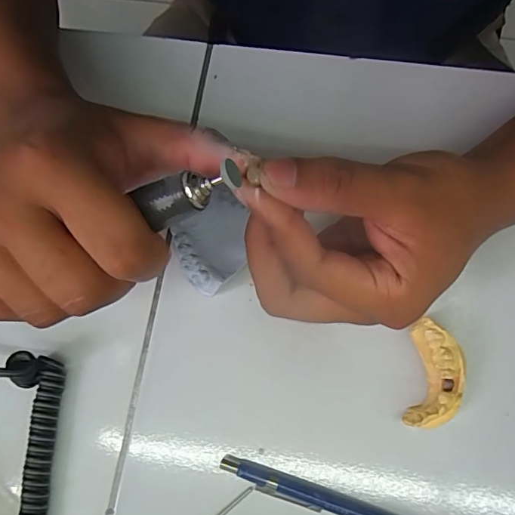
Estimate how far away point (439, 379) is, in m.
0.228
